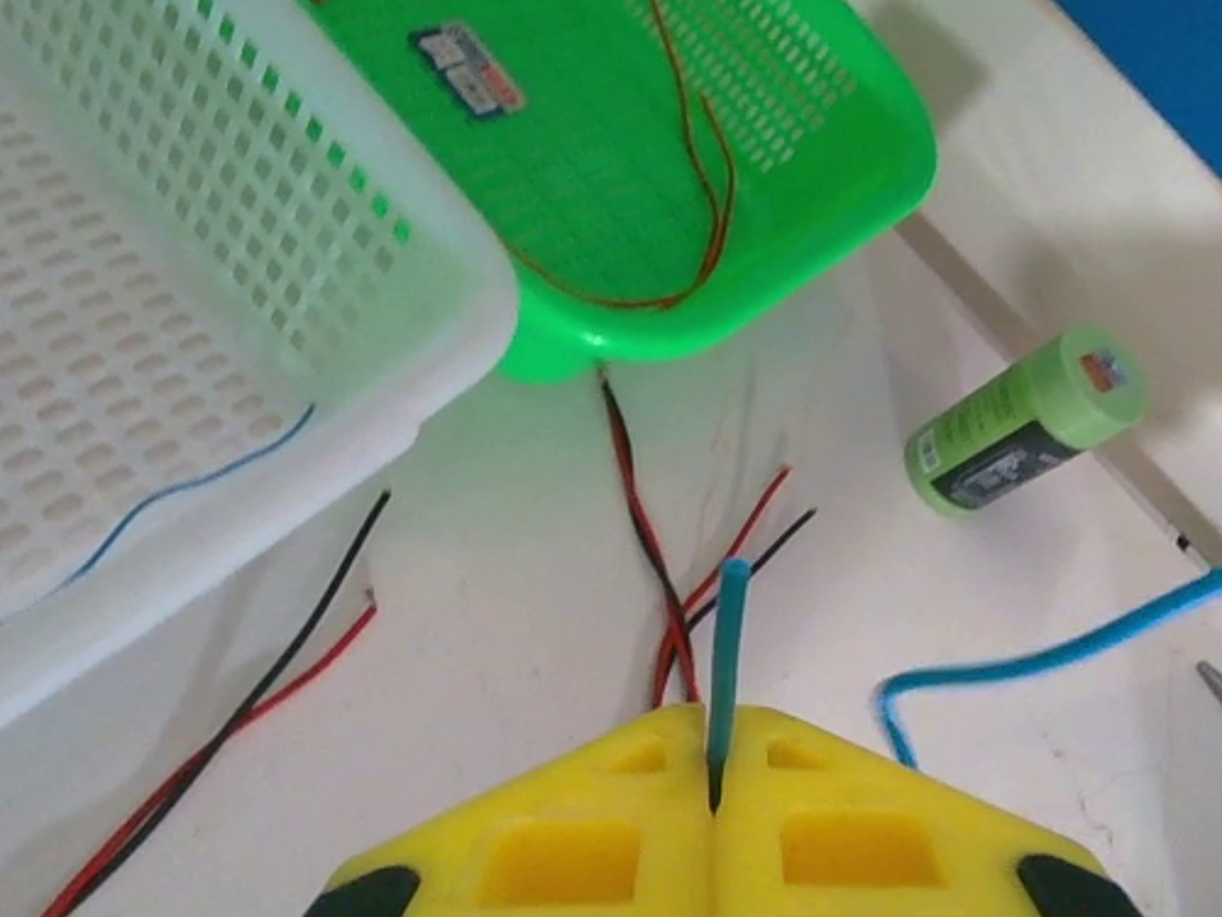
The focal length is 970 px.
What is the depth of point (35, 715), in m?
0.266
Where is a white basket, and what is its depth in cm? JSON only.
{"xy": [189, 238], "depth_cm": 33.5}
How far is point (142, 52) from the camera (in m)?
0.313
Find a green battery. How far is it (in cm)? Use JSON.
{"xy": [1079, 390], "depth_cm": 39.7}
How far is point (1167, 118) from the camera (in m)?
0.520
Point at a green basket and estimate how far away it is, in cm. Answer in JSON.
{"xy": [585, 184], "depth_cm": 45.6}
